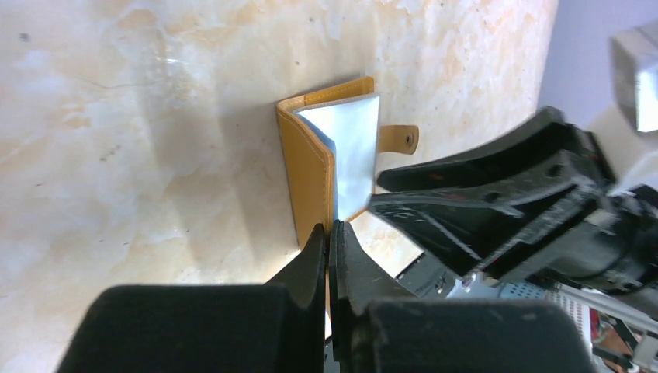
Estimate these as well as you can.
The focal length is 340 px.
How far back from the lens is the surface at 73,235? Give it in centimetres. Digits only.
13

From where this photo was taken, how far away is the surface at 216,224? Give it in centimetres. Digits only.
18

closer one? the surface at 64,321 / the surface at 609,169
surface at 64,321

